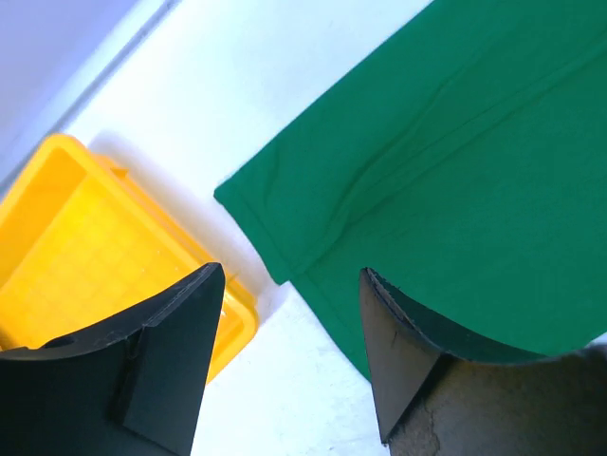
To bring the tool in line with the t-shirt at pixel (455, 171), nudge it right.
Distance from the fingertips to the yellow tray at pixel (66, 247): 34.7 centimetres.
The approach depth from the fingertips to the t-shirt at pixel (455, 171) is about 16.8 centimetres.
